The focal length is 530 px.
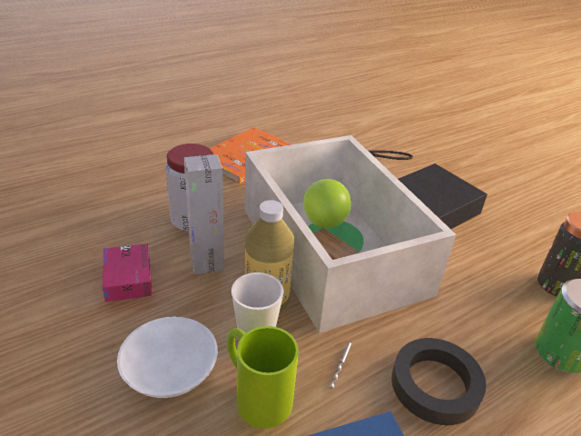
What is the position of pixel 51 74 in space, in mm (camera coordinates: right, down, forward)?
(-607, -366, 1362)

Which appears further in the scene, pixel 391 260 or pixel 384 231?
pixel 384 231

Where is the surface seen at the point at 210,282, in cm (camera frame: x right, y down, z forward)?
(-12.0, 9.6, 79.9)

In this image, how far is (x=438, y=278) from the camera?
0.776 meters

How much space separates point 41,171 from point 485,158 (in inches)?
35.75

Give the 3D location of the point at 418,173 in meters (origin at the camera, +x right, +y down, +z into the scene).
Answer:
(0.243, -0.085, 1.000)

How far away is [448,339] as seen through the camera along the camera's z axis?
2.416 feet

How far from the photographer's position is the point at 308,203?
0.830 metres

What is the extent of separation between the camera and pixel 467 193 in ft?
3.134

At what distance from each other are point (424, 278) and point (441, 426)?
0.687 feet

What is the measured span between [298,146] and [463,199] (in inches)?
12.18

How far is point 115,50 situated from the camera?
152.1cm

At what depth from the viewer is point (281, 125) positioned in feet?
3.994

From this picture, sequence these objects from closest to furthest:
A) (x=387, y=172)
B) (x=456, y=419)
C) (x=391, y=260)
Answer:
(x=456, y=419)
(x=391, y=260)
(x=387, y=172)

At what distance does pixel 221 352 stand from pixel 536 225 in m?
0.627

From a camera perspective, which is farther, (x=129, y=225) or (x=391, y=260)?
(x=129, y=225)

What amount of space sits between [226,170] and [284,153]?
0.560 feet

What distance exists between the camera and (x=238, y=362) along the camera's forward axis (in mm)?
576

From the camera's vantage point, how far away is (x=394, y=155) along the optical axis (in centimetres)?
114.0

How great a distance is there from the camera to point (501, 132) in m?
1.265

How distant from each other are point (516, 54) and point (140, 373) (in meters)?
1.597

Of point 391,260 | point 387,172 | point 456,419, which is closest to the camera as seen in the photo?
point 456,419
